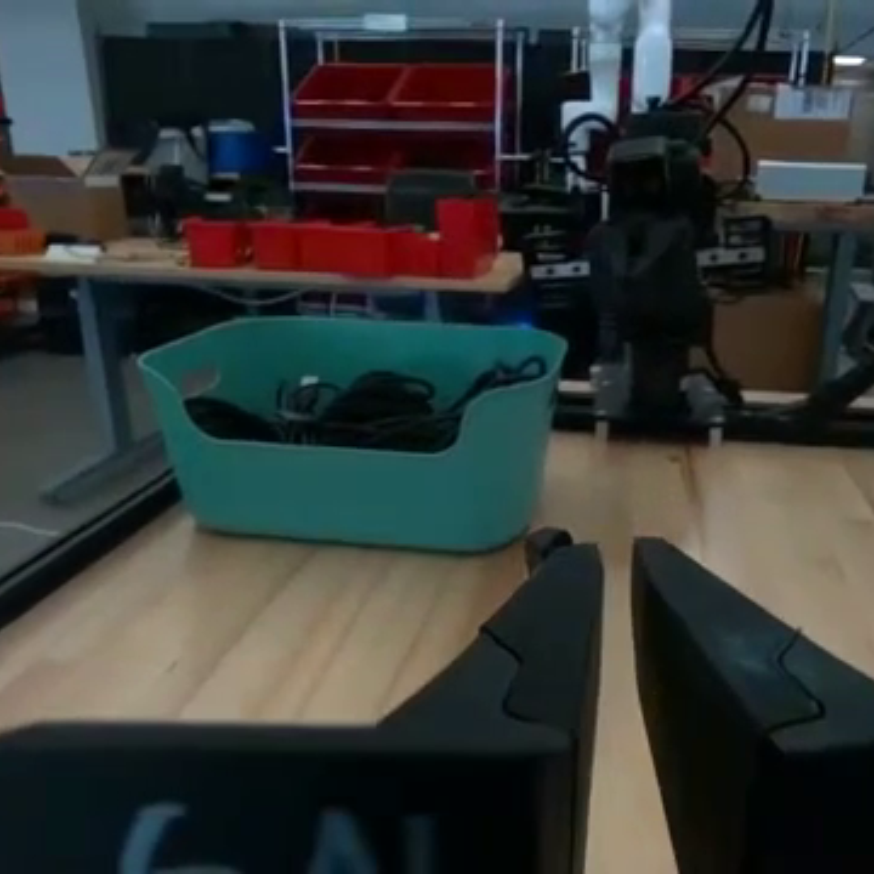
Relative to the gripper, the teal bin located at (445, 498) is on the left.
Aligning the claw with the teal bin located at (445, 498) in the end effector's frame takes 8cm left and 15cm down.
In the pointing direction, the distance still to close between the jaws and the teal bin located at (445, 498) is 36cm.
